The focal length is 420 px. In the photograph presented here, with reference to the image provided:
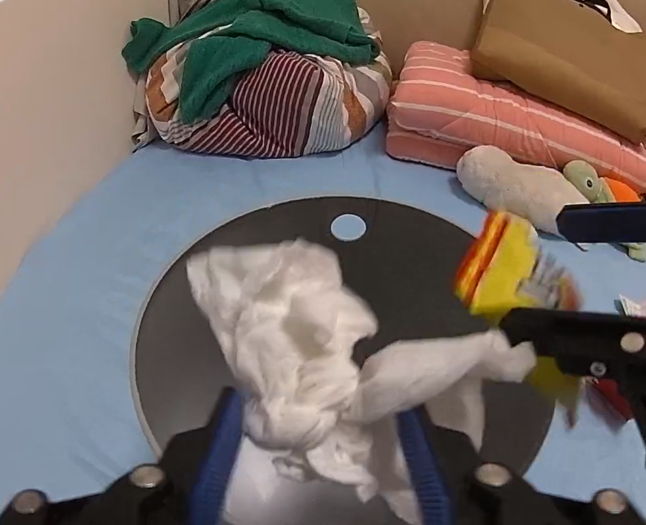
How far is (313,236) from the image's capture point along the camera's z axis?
29.6 cm

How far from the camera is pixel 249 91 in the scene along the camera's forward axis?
0.79 m

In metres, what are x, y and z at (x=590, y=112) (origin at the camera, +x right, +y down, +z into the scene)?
(0.547, -0.320, 0.687)

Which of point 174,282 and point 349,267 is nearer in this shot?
point 174,282

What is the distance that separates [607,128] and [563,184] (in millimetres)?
208

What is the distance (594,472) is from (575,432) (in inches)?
2.39

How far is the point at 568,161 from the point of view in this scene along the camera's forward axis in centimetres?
71.9

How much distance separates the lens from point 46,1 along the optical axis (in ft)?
1.83

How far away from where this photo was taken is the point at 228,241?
0.26m

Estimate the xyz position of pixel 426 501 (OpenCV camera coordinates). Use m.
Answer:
(0.024, 0.055, 0.083)

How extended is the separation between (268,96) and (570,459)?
801 mm

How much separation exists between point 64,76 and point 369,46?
67.3 centimetres

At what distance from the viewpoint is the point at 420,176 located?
835mm

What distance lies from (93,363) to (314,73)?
640 mm

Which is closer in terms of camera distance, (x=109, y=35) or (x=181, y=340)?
(x=181, y=340)

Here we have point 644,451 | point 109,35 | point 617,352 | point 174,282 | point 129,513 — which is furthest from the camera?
point 109,35

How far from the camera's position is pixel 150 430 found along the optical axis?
15.7 cm

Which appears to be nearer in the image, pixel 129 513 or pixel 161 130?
pixel 129 513

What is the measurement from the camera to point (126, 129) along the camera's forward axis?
35.78 inches

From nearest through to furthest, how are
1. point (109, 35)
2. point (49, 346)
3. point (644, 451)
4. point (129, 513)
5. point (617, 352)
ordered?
point (129, 513) → point (617, 352) → point (644, 451) → point (49, 346) → point (109, 35)

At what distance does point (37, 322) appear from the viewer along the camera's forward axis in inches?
21.61

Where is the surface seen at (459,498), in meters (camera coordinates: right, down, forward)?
(0.029, 0.049, 0.073)

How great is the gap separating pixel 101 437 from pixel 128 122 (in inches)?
30.72
